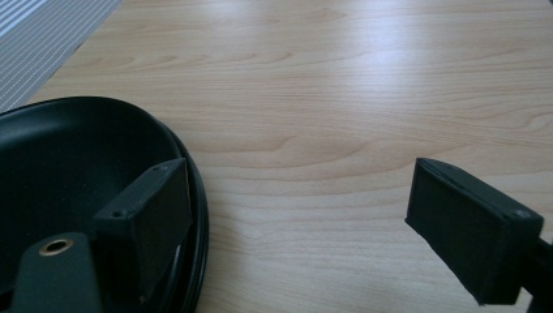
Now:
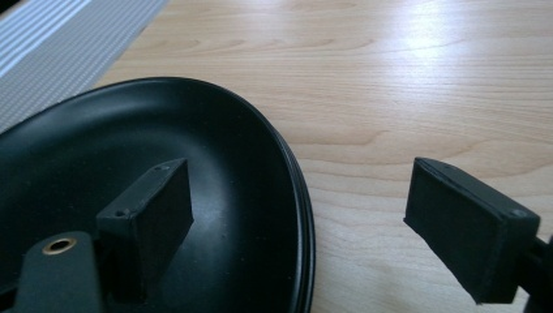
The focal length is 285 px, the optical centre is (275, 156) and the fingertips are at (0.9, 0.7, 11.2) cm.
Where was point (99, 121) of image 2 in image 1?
[17, 141]
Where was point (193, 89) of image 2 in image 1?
[109, 107]
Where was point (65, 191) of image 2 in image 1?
out of view
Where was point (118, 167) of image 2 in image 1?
[35, 186]
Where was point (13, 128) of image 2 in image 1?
out of view
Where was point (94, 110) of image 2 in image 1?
[13, 130]
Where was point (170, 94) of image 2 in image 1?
[88, 113]
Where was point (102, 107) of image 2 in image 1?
[21, 127]
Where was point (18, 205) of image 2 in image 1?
out of view
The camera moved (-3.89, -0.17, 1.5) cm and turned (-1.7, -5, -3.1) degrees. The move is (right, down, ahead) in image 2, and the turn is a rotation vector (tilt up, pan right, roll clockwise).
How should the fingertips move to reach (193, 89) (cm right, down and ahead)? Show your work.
Same point in image 1: (109, 107)
Lens distortion: small
Without the rotation = (109, 107) rotated by (1.7, 5, 3.1) degrees = (143, 93)
Parallax in x = 143 - 193 = -50 px
Pixels from centre = 143 - 275 = -132 px
Depth = (focal length * move right - pixels from centre * move ahead) / parallax = (285 * (-3.89) - (-132) * 1.5) / (-50) = (-1108.65 - (-198)) / (-50) = -910.65 / (-50) = 18.2 cm
Right of the camera = (x - centre x) * depth / focal length = (193 - 275) * 18.2 / 285 = -5.2 cm
Down from the camera = (y - centre y) * depth / focal length = (89 - 156) * 18.2 / 285 = -4.3 cm
Offset = (right, down, depth) - fingertips = (-5.2, -4.3, 18.2) - (0.9, 0.7, 11.2) = (-6.1, -5.0, 7.0) cm
Between the fingers? no
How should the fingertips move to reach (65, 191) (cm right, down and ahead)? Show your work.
Same point in image 1: out of view, so can't triangulate
Depth by eye ≈ 17.8 cm
Right of the camera ≈ -13.3 cm
Down from the camera ≈ 2.2 cm
Offset = (right, down, depth) - fingertips = (-13.3, 2.2, 17.8) - (0.9, 0.7, 11.2) = (-14.2, 1.5, 6.6) cm
Between the fingers? no
